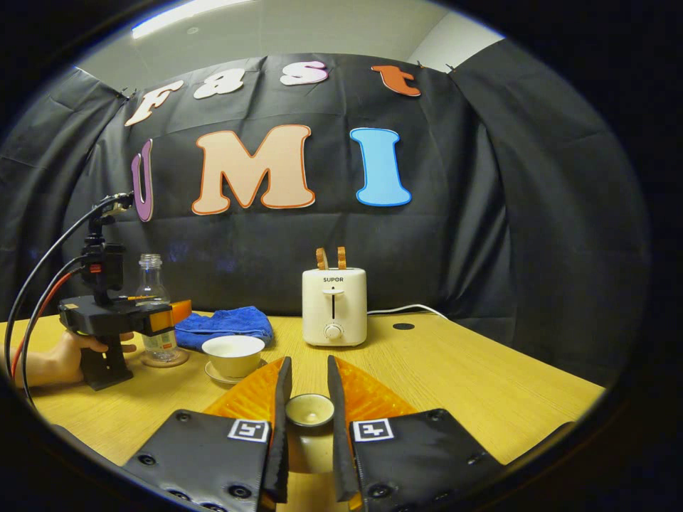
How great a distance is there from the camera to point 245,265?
62.9 centimetres

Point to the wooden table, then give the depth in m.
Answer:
(462, 384), 0.230 m

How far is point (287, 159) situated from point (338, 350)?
1.976ft

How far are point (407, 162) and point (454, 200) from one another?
7.81 inches

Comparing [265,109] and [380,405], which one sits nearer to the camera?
[380,405]

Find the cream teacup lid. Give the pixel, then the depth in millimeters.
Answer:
[309, 409], 91 millimeters

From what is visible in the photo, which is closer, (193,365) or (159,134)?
(193,365)

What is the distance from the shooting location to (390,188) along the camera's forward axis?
25.07 inches

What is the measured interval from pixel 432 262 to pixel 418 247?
0.221 feet

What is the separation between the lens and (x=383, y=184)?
2.089 feet

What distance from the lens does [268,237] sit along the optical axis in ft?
2.050

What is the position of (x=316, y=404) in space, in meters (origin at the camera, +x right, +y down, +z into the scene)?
(-0.010, 0.089, 0.095)

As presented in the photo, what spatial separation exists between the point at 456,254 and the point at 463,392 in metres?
0.511

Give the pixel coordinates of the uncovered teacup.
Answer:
(234, 354)

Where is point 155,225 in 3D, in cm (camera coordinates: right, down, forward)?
(-64.1, -12.8, 58.5)

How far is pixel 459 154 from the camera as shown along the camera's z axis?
623 mm

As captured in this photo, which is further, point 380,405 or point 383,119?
point 383,119

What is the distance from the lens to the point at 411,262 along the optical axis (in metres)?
0.644

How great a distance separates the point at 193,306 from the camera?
2.101ft

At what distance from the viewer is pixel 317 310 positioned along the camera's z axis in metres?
0.410
